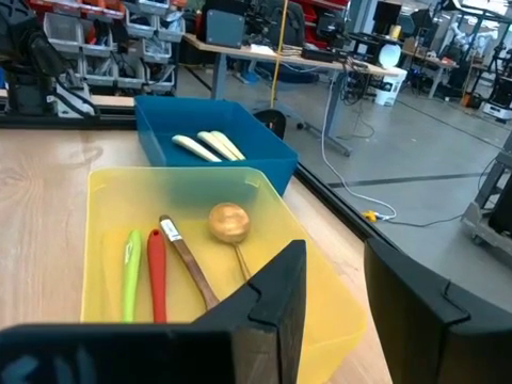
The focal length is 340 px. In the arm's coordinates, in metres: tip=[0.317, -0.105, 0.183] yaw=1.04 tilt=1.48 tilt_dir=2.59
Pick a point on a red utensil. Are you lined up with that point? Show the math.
Red utensil: pixel (155, 280)
Spot straight below the gripper: below the picture
Offset right in the picture ≈ -0.114 m
Offset up in the picture ≈ 0.158 m
Picture right, in the arm's axes = (cos(yaw), sin(yaw)) = (cos(1.04), sin(1.04)) = (0.506, 0.862)
Picture up, in the arm's axes = (-sin(yaw), cos(yaw)) = (-0.862, 0.506)
Move = offset right × picture right + offset up × picture up = -0.114 × (0.506, 0.862) + 0.158 × (-0.862, 0.506) = (-0.194, -0.018) m
Goal = tip + move = (0.317, -0.105) + (-0.194, -0.018) = (0.123, -0.123) m
Distance to move = √((-0.194)² + (-0.018)²) = 0.195 m
Lined up (within 0.02 m)? 0.195 ≥ 0.02, so no
